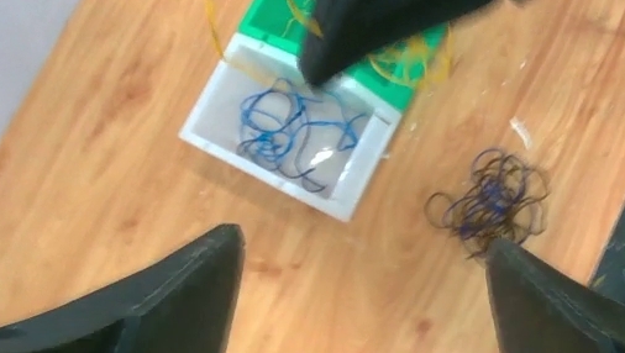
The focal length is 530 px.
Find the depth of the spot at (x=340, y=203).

506 mm

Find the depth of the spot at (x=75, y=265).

641 mm

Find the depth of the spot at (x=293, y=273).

550 mm

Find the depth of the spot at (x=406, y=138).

542 mm

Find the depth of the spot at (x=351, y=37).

194 mm

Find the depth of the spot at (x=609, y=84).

485 mm

